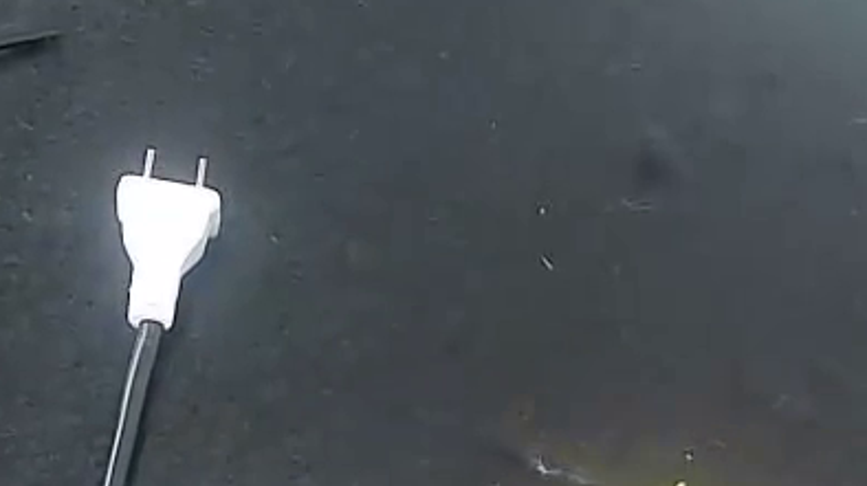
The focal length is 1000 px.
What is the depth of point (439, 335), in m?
0.248
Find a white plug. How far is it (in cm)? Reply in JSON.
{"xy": [170, 218], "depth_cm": 23.6}
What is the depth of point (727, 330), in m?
0.273
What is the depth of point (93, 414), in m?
0.211
